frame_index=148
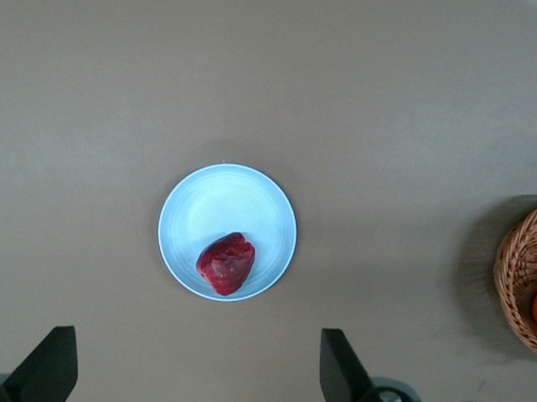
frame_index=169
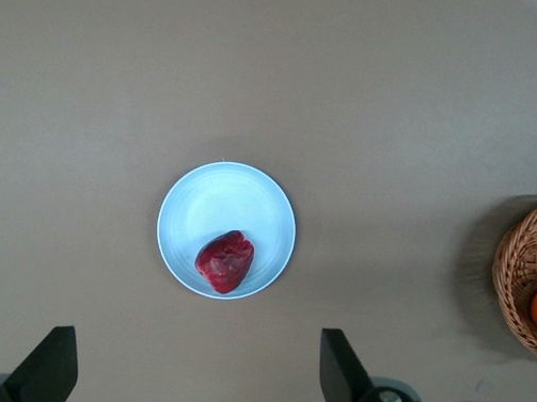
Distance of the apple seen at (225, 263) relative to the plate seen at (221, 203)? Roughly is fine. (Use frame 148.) Best guess: 0.11 metres.
